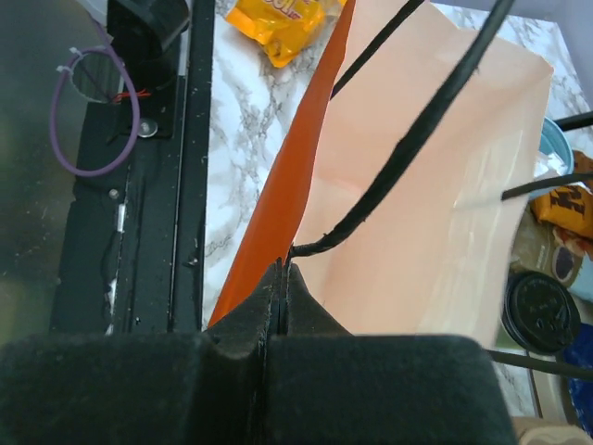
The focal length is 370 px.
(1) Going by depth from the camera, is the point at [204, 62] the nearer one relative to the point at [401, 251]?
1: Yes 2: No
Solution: 2
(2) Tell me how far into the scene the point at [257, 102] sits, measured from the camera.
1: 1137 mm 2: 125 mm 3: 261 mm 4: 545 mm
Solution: 4
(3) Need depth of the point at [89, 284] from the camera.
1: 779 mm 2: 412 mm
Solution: 2
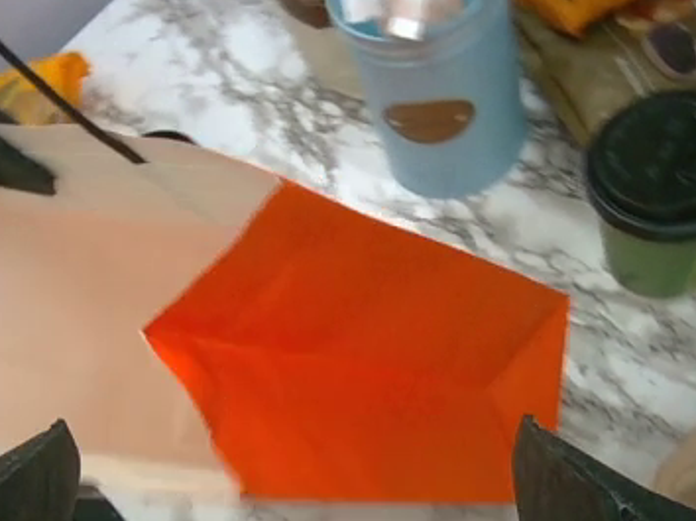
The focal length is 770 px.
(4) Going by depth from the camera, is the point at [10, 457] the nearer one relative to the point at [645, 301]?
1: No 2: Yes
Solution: 2
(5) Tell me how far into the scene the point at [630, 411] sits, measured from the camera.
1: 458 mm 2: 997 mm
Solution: 1
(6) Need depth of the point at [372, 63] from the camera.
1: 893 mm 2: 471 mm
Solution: 2
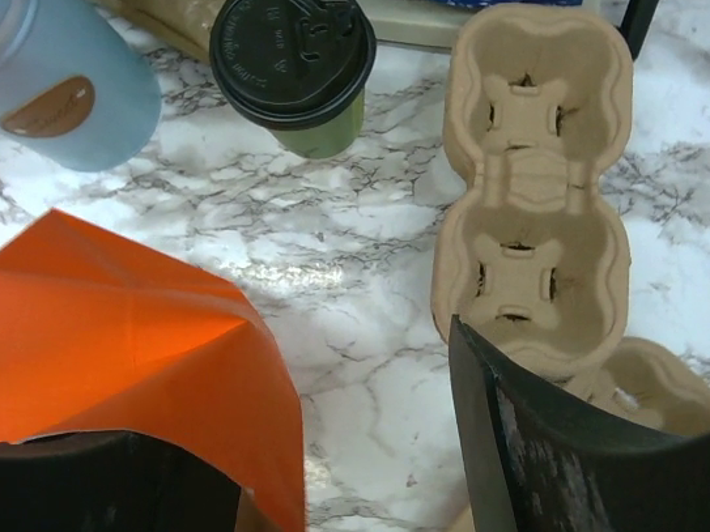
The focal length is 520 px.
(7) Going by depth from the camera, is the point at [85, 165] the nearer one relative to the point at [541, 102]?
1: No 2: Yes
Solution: 1
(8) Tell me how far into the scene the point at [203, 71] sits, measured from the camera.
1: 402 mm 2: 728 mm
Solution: 1
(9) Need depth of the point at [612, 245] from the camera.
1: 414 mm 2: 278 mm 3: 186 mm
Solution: 2
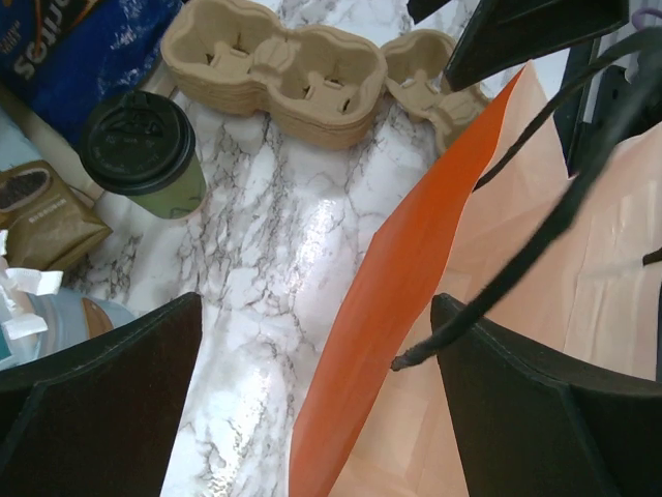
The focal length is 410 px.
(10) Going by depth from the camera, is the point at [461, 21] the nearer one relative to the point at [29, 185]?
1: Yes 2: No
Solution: 2
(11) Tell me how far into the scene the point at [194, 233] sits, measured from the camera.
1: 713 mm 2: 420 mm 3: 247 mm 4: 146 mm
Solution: 2
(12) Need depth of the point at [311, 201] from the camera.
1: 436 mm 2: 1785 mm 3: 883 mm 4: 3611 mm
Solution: 1
